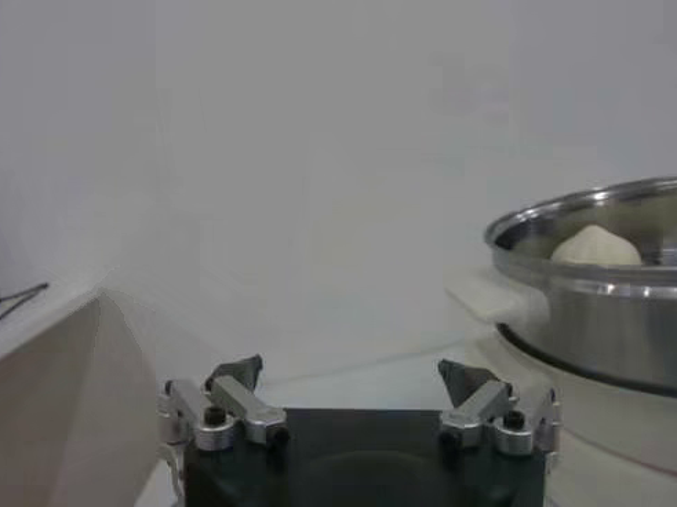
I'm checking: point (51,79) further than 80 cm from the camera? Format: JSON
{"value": false}

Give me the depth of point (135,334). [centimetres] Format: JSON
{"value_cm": 66.7}

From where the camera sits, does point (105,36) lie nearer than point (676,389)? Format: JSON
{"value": false}

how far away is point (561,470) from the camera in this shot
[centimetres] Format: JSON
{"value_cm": 33.6}

